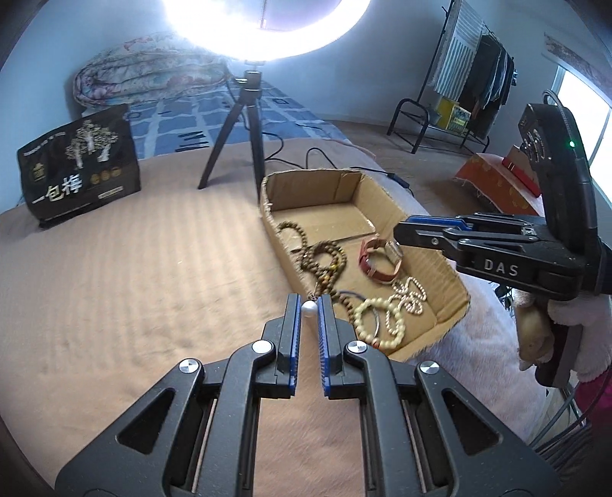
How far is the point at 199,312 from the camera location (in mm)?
218

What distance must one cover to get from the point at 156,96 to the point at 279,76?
0.91 m

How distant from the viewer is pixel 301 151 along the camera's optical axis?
0.49 meters

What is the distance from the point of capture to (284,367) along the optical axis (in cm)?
7.2

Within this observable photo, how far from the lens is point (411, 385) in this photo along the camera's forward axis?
6.1 cm

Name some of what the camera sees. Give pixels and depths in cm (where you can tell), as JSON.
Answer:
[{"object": "pearl strand", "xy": [411, 298]}, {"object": "cream bead bracelet", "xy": [377, 325]}, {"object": "cardboard box", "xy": [306, 191], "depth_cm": 34.0}, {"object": "small white pearl", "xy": [309, 310], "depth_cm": 11.7}, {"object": "watch", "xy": [379, 260], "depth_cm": 31.0}, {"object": "bed cover", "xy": [153, 268], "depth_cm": 23.8}]

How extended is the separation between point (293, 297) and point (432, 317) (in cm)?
22.9

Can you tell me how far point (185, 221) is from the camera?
298mm

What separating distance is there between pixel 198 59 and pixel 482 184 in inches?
68.22

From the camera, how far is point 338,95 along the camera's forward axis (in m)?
1.58

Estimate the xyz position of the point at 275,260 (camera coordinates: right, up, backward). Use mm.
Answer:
(-39, -23, -285)

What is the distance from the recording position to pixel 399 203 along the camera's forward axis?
44.4cm

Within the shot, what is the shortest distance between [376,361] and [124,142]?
408 millimetres

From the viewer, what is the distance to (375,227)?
348mm

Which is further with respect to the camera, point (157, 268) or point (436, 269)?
point (436, 269)

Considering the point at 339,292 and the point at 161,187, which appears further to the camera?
the point at 161,187

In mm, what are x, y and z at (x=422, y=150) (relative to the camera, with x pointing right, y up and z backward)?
(978, 776, -1726)

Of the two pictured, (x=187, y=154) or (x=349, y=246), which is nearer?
(x=349, y=246)
